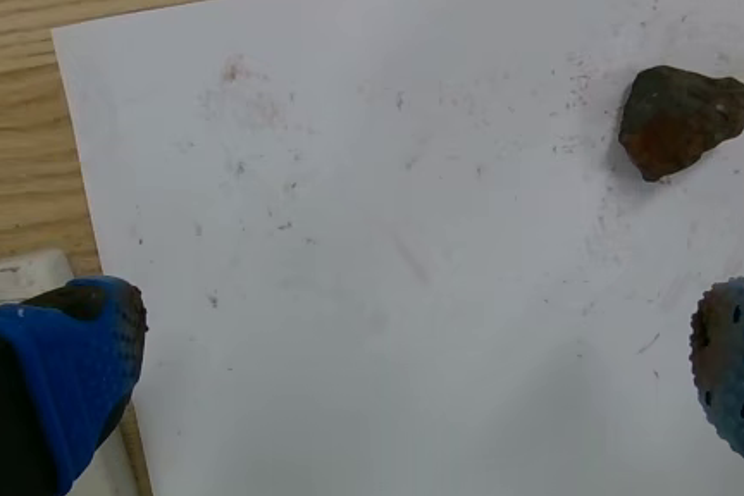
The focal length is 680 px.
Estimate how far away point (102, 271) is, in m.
0.175
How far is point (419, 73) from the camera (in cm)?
16.3
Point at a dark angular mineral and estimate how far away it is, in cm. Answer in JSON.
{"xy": [679, 114], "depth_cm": 14.8}
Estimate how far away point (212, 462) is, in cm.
18.4
